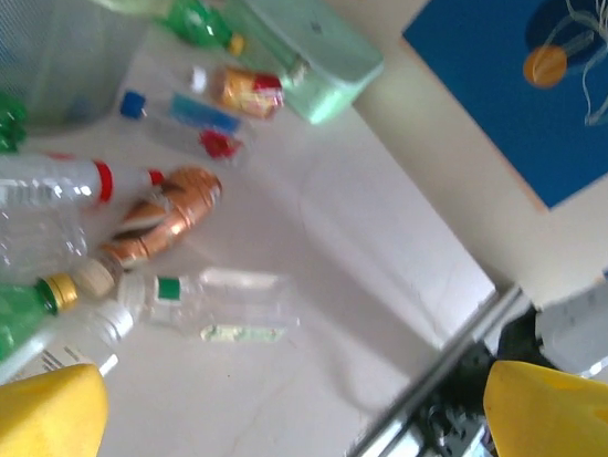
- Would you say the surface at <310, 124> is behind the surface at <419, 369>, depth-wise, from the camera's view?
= yes
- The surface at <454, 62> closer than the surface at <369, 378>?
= no
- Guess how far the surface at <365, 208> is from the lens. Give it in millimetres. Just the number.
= 671
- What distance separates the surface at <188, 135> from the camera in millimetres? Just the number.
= 513
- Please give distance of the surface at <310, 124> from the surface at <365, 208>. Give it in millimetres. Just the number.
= 170
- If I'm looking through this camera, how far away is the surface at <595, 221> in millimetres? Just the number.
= 697
